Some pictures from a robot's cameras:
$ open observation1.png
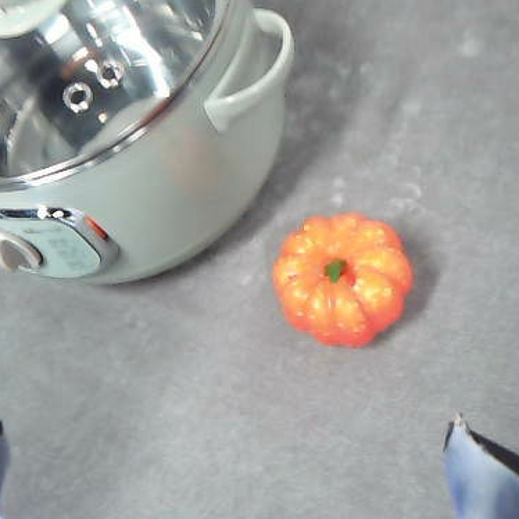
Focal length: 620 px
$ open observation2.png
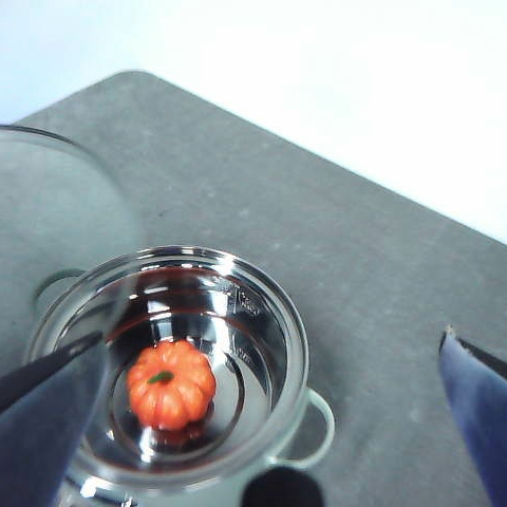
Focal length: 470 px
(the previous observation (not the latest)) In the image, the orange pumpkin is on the right.
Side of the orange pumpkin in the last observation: left.
